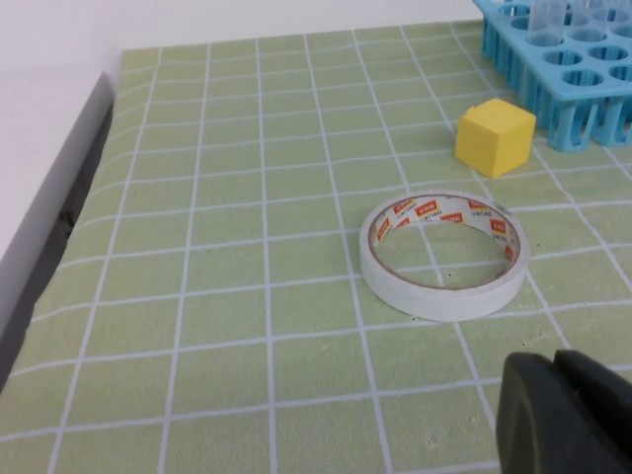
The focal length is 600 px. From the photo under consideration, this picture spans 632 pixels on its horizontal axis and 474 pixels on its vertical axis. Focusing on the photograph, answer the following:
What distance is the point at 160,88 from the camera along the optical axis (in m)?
0.564

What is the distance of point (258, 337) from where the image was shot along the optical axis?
1.043ft

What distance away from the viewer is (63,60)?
64.5cm

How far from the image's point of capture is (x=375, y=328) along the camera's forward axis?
31.8 centimetres

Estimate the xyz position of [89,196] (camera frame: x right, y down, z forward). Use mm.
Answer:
(-164, -34, 438)

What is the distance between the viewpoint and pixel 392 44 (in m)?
0.602

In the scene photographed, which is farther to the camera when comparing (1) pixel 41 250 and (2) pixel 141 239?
(1) pixel 41 250

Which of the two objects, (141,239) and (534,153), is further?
(534,153)

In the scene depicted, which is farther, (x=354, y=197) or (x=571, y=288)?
(x=354, y=197)

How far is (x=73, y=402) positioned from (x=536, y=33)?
40.2cm

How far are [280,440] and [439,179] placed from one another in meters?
0.225

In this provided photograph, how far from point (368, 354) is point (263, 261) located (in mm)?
95

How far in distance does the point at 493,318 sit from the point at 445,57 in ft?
1.098

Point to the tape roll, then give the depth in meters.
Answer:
(441, 255), 0.357 meters

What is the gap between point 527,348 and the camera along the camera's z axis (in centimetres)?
30.3

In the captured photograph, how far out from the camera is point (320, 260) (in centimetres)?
36.2

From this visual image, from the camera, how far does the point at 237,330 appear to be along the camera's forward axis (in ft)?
1.057

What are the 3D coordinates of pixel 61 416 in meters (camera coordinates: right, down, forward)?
(-0.120, 0.082, 0.286)
